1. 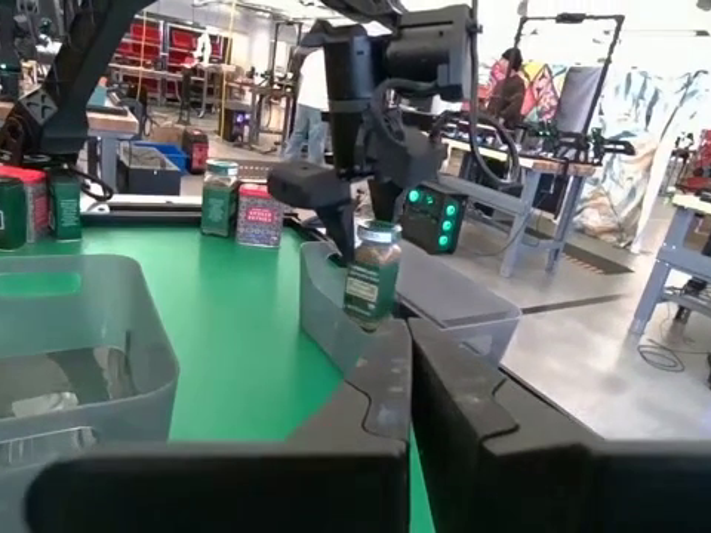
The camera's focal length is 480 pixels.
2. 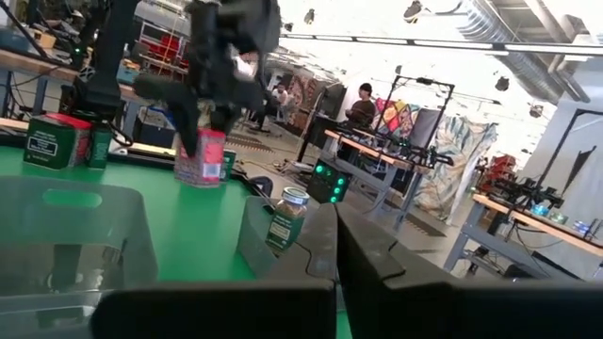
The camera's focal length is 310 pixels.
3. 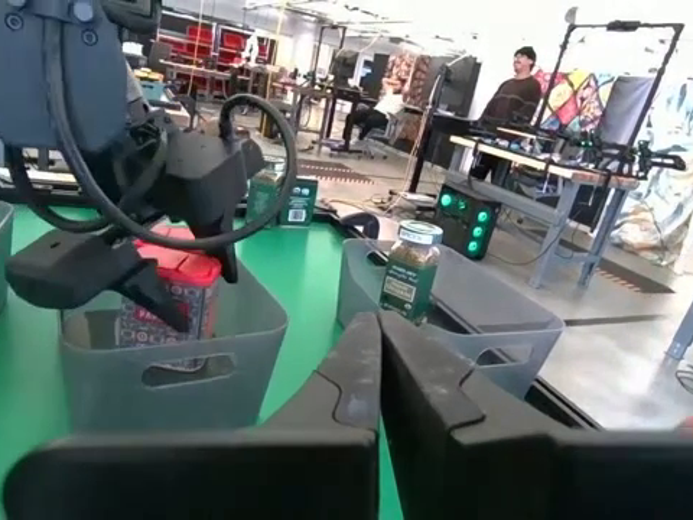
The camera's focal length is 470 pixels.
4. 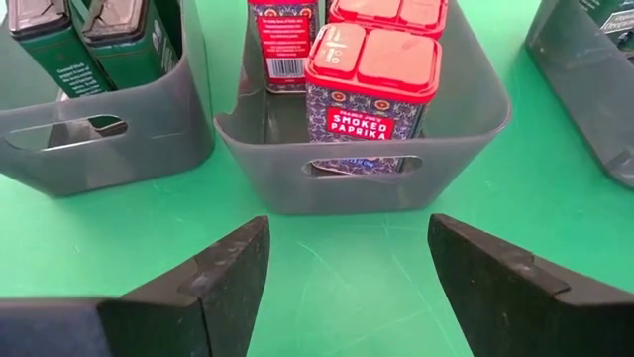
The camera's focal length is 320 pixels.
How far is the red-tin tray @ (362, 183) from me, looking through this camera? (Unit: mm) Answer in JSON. {"answer_mm": 186}
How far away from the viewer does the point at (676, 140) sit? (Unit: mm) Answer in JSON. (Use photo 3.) {"answer_mm": 4089}
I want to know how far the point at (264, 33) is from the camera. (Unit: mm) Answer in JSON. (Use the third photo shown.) {"answer_mm": 4284}
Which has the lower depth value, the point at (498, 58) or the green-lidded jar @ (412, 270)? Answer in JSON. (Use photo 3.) {"answer": "green-lidded jar @ (412, 270)"}
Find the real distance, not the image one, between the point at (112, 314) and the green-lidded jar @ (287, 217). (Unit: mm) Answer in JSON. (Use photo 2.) {"answer_mm": 466}
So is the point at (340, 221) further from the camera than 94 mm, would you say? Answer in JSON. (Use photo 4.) {"answer": true}
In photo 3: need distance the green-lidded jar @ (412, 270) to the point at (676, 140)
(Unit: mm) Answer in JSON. {"answer_mm": 4649}
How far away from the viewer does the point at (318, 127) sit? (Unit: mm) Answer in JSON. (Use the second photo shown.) {"answer_mm": 4272}
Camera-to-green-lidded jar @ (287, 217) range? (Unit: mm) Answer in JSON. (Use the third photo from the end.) {"answer_mm": 497}
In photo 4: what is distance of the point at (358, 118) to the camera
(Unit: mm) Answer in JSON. {"answer_mm": 182}
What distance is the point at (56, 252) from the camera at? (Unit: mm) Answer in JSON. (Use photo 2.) {"answer_mm": 356}
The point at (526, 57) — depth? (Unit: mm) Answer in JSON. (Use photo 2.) {"answer_mm": 4012}
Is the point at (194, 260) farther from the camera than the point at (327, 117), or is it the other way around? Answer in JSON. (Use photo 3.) {"answer": "point at (327, 117)"}
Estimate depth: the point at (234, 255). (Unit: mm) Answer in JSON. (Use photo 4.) {"answer_mm": 75}
